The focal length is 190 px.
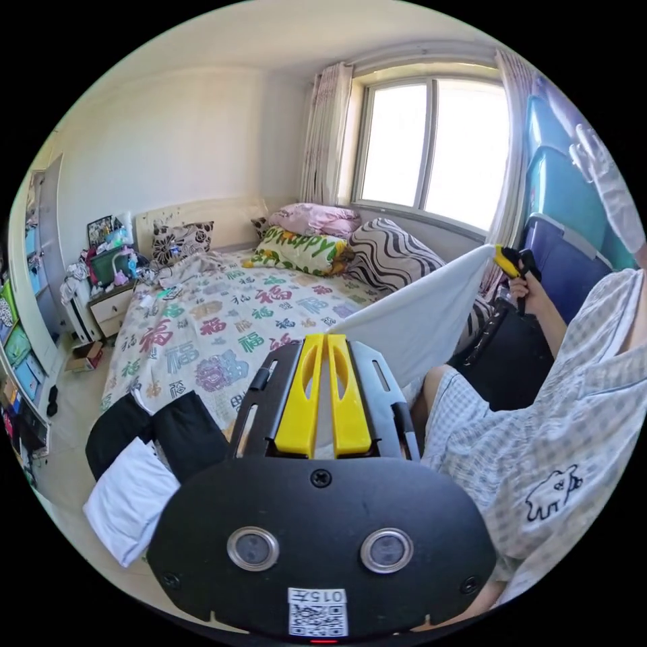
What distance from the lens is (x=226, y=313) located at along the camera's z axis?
1.016 meters

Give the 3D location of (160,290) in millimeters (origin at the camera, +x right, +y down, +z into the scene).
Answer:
(-1405, -334, 1190)

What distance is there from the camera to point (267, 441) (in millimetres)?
60

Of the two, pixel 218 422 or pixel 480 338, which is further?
pixel 480 338

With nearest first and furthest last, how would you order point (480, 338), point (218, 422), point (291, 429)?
1. point (291, 429)
2. point (218, 422)
3. point (480, 338)

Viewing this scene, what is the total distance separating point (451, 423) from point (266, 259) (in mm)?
1855

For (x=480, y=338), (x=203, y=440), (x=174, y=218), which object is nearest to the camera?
(x=203, y=440)

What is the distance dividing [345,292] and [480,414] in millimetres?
1144

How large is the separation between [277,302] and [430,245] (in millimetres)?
1313

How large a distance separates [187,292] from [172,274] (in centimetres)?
45.5

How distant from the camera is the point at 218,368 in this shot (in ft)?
2.275

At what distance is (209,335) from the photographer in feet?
2.762

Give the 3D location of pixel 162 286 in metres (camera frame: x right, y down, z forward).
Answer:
(-1.404, -0.367, 1.210)

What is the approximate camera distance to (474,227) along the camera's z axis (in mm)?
1096

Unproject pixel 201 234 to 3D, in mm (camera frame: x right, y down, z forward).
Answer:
(-1416, -1063, 1678)

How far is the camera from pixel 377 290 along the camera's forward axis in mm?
1513

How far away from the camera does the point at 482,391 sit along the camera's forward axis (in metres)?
0.684

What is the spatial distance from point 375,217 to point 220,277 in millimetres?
1564

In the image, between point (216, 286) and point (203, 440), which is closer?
point (203, 440)

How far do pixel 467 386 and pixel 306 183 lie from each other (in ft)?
8.555

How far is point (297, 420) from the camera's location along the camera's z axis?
0.068 metres

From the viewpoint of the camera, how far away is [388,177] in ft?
5.177

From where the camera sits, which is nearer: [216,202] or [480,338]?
[480,338]
